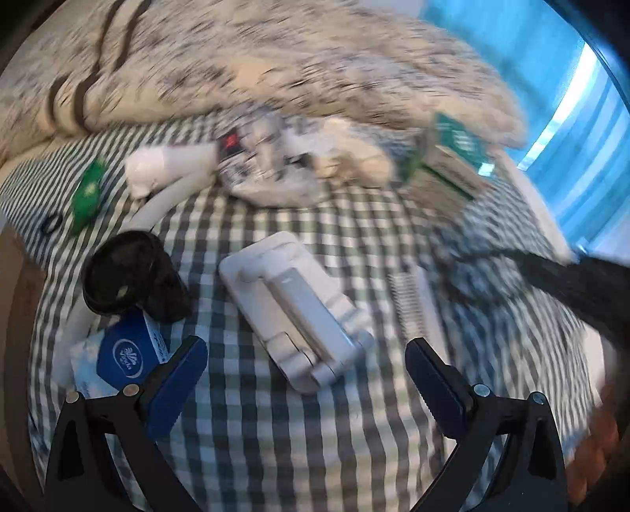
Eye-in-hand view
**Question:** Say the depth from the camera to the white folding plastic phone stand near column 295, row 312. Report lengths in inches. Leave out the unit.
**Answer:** 5.6

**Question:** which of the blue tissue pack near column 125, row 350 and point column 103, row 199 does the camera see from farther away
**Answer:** point column 103, row 199

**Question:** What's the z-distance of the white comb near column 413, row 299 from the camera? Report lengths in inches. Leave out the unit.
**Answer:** 7.0

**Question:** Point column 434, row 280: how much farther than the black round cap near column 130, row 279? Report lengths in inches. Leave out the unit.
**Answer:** 3.0

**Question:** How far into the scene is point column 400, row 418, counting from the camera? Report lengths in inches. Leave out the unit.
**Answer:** 5.1

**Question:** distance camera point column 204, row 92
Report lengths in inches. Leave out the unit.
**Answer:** 9.6

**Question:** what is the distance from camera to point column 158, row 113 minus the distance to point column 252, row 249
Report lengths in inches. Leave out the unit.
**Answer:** 2.8

